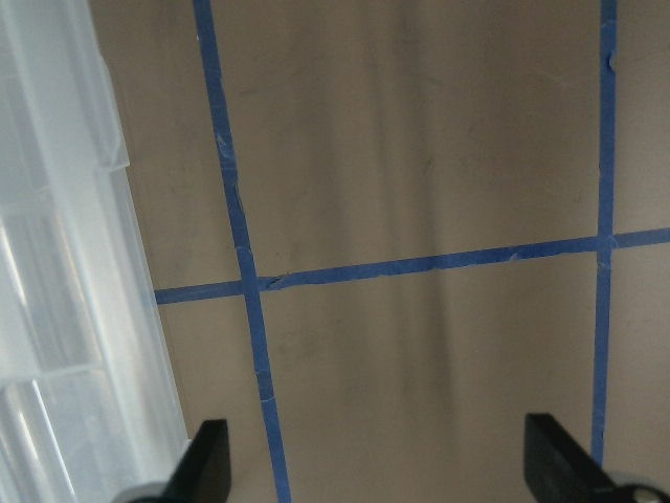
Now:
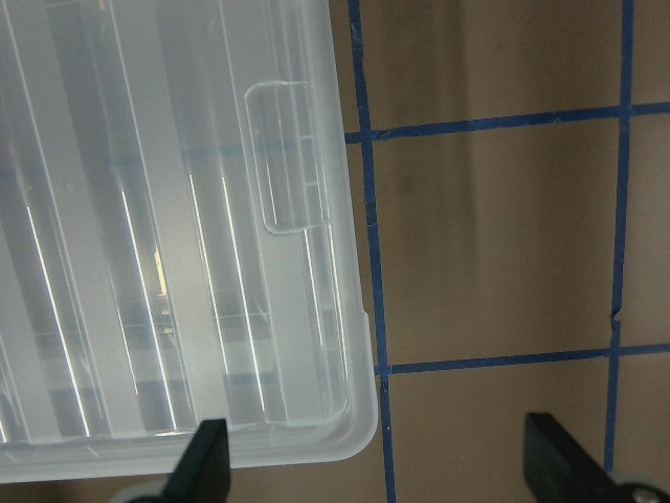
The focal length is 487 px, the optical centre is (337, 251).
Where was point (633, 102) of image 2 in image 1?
[616, 231]
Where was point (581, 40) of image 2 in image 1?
[546, 151]
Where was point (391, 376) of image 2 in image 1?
out of view
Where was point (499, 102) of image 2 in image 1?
[435, 235]
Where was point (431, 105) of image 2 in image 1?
[341, 242]
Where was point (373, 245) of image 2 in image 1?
[271, 425]
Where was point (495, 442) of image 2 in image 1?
out of view
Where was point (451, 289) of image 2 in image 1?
[381, 473]
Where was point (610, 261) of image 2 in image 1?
[587, 427]
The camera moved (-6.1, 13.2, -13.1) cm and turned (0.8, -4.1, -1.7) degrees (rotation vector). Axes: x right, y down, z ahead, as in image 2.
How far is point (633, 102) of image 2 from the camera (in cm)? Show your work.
Same point in image 1: (616, 231)
Lens distortion: small
With the camera's turn undone = (616, 231) rotated by (-0.8, 4.1, 1.7) degrees = (665, 246)
Shift in y = 246 - 102 = 144 px
Pixels from centre = 246 - 251 = -5 px
Depth = (focal length · move down - pixels from centre · move ahead) / shift = (487 · 13.2 - (-5) · (-13.1)) / 144 = (6428.4 - 65.5) / 144 = 6362.9 / 144 = 44.2 cm
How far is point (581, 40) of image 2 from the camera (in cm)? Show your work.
Same point in image 1: (546, 151)
Lens distortion: small
With the camera's turn undone = (546, 151) rotated by (-0.8, 4.1, 1.7) degrees = (591, 162)
Shift in y = 162 - 40 = 122 px
Pixels from centre = 162 - 251 = -89 px
Depth = (focal length · move down - pixels from centre · move ahead) / shift = (487 · 13.2 - (-89) · (-13.1)) / 122 = (6428.4 - 1165.9) / 122 = 5262.5 / 122 = 43.1 cm
